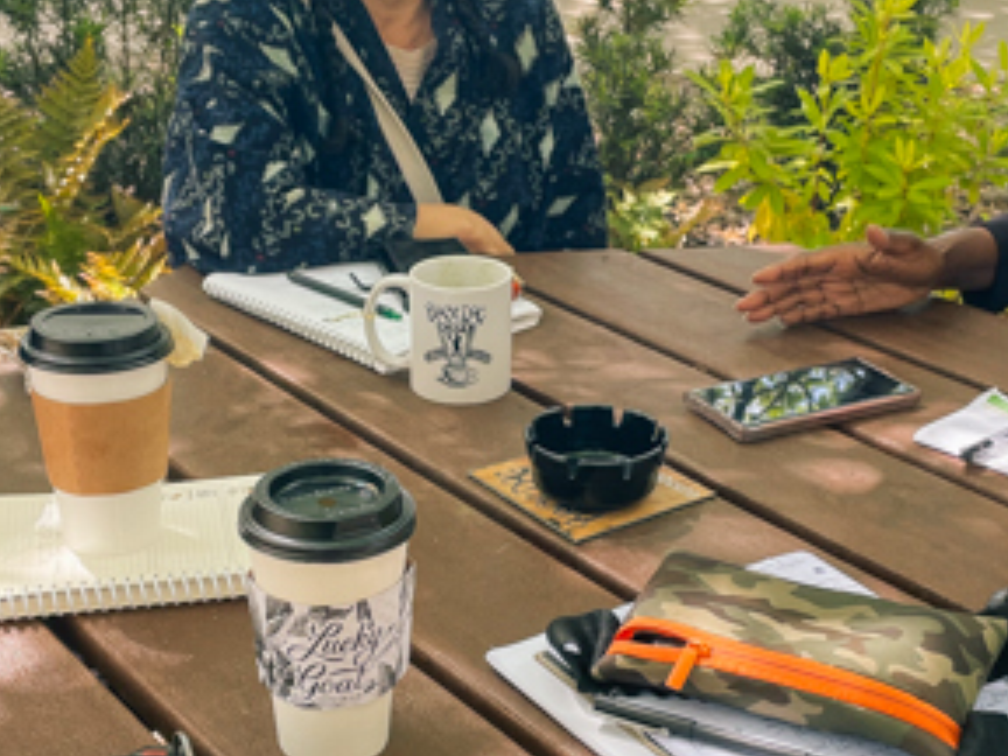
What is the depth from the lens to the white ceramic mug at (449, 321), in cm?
182.8
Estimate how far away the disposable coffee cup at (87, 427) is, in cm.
138.0
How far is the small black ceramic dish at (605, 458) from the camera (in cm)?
157.7
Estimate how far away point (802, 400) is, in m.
1.843
